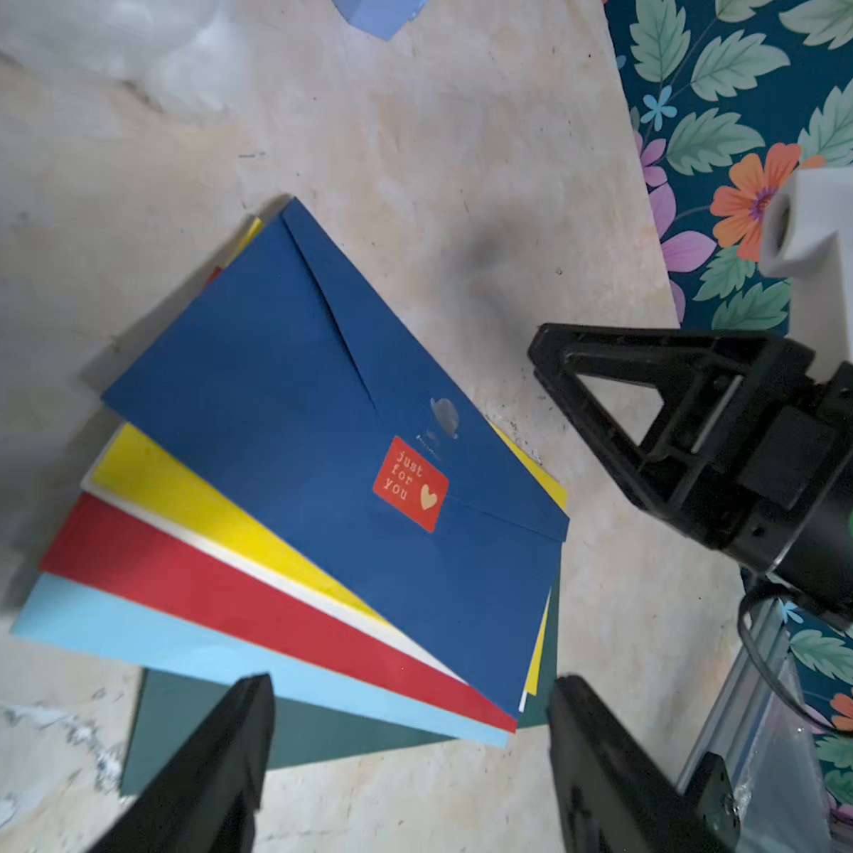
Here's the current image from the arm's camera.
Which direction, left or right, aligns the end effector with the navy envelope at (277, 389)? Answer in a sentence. Compared with the jaws, the navy envelope is off to the left.
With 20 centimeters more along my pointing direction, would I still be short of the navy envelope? No.
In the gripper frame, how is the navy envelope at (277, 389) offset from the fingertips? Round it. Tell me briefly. It's 5 centimeters left, 2 centimeters up and 10 centimeters forward.
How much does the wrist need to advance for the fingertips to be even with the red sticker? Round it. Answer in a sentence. The axial distance from the jaws to the red sticker is 12 centimeters.
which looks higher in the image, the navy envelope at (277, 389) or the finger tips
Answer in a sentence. In the image, the navy envelope at (277, 389) appears higher than the finger tips.
